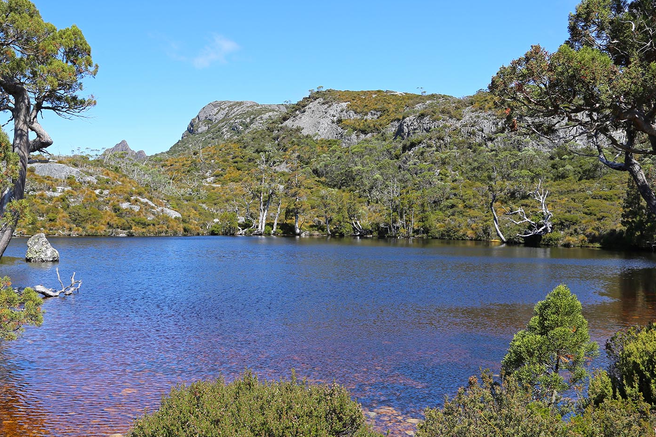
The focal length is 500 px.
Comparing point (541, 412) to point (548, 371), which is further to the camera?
point (548, 371)

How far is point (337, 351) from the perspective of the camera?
54.8 ft

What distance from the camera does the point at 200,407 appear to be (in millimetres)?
5948

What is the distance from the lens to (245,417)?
18.2ft

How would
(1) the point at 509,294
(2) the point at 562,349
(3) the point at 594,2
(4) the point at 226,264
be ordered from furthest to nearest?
(4) the point at 226,264 → (1) the point at 509,294 → (3) the point at 594,2 → (2) the point at 562,349

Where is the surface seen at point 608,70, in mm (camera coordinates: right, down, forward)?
(5607, -2950, 10457)

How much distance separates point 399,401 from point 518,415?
19.4ft

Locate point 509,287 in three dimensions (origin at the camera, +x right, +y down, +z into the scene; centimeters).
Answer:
(1148, 445, 3208)

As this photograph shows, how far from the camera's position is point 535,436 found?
19.3 feet

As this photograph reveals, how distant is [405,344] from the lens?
17724mm

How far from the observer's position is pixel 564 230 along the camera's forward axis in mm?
75995

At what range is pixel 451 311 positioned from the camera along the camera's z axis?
24.1m

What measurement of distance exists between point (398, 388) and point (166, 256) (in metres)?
42.6

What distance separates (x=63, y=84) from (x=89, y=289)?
14.5 m

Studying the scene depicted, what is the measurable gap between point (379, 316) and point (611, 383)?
44.4ft

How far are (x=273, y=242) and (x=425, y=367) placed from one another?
6255 centimetres

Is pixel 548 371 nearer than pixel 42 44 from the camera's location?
Yes

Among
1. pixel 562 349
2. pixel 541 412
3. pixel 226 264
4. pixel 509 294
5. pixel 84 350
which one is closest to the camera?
pixel 541 412

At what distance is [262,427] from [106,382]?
9.00 meters

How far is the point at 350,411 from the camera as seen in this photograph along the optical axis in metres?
6.29

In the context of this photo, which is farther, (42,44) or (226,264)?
(226,264)

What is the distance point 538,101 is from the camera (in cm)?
1133

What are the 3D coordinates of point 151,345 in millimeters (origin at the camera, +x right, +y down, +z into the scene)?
(-6113, 4424, 16657)
